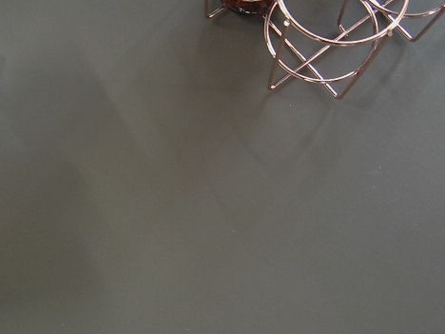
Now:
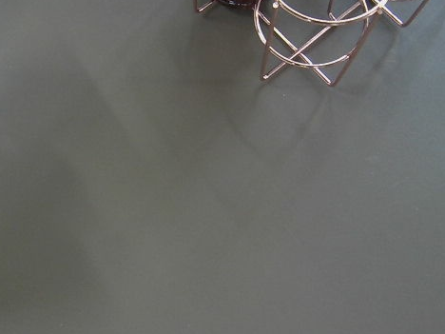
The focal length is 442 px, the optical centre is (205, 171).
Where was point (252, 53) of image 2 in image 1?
[260, 61]
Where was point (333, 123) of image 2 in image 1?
[337, 135]
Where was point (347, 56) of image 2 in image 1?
[355, 72]
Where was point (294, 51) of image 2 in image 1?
[302, 62]
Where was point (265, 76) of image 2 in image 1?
[273, 86]
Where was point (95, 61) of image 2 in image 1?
[104, 63]
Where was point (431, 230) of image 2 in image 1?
[429, 246]
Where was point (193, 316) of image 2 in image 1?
[192, 321]
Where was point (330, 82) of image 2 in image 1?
[337, 94]
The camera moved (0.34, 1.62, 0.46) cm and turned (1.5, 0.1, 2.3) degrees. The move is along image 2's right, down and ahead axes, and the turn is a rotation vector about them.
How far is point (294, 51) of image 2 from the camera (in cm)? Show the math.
Match in image 1: (302, 62)
Lens distortion: small
Without the rotation = (302, 62) rotated by (-1.5, -0.1, -2.3) degrees = (296, 70)
Disparity in y = 70 - 51 = 19 px
Pixels from centre = 70 - 171 = -101 px
Depth = (focal length * move down - pixels from centre * move ahead) / disparity = (442 * 1.62 - (-101) * 0.46) / 19 = (716.04 - (-46.46)) / 19 = 762.5 / 19 = 40.1 cm
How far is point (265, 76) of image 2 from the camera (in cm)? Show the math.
Match in image 1: (273, 86)
Lens distortion: small
Without the rotation = (273, 86) rotated by (-1.5, -0.1, -2.3) degrees = (269, 95)
Disparity in y = 95 - 76 = 19 px
Pixels from centre = 95 - 171 = -76 px
Depth = (focal length * move down - pixels from centre * move ahead) / disparity = (442 * 1.62 - (-76) * 0.46) / 19 = (716.04 - (-34.96)) / 19 = 751 / 19 = 39.5 cm
